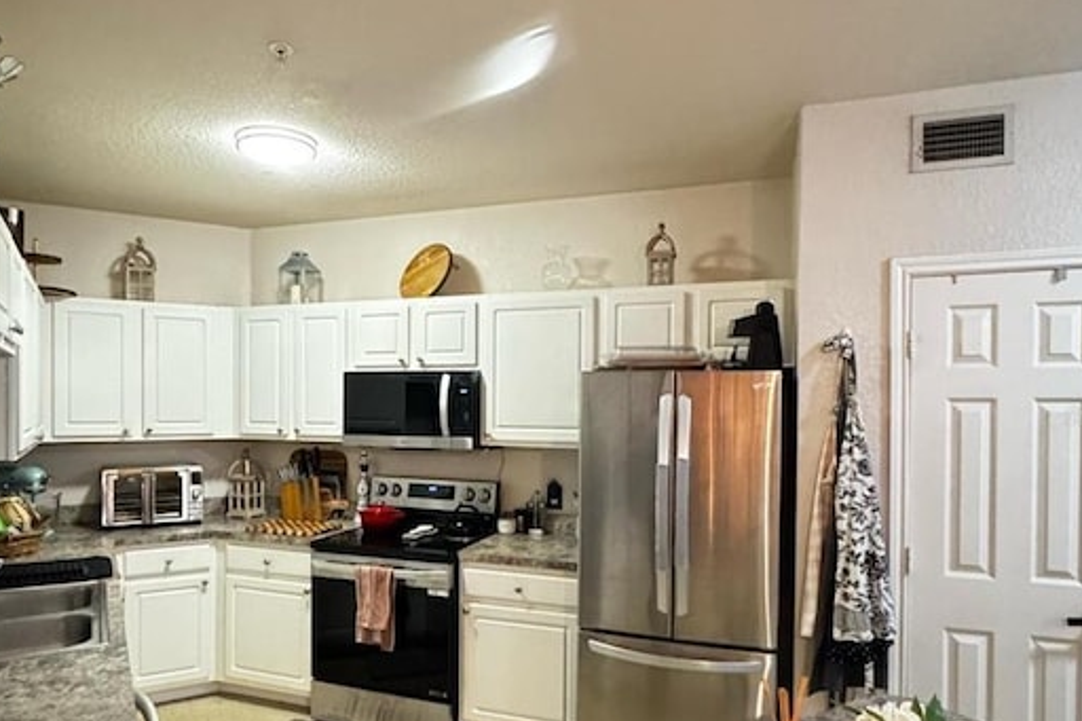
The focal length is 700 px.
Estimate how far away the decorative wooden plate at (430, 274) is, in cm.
403.1
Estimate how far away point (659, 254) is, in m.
3.604
